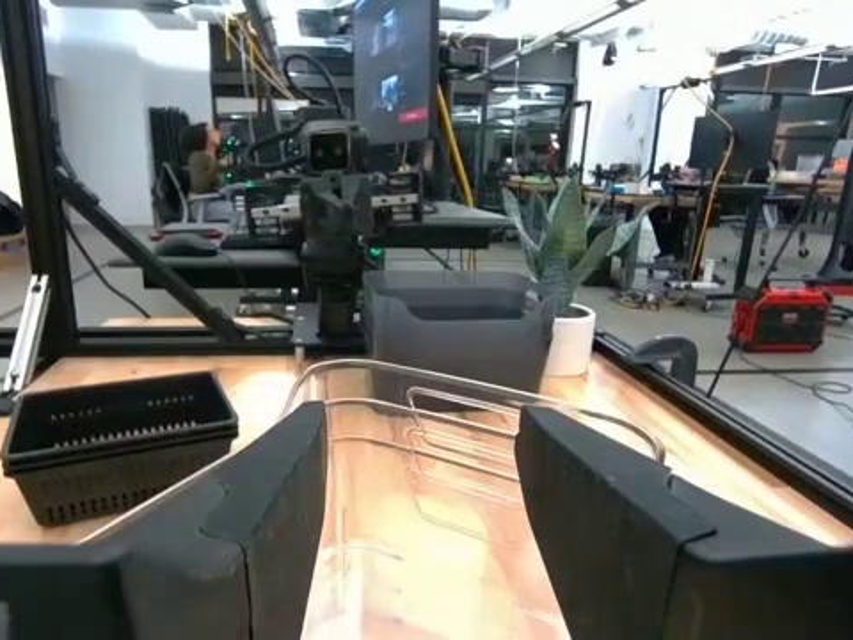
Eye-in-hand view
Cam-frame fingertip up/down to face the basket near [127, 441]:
down
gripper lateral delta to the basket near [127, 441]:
left by 18.7cm
